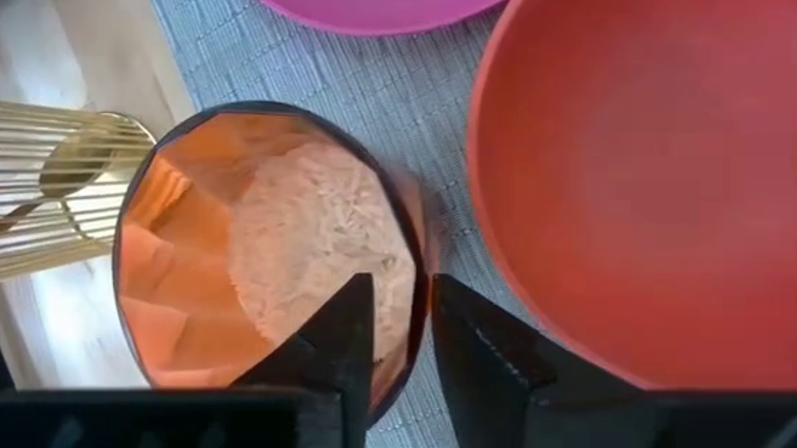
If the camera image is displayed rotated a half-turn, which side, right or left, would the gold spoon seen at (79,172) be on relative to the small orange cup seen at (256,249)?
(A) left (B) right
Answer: B
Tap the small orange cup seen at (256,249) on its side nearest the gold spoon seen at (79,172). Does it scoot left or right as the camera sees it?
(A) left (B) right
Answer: B
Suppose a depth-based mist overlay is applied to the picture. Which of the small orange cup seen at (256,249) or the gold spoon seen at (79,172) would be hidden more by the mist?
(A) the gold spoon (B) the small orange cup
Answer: A
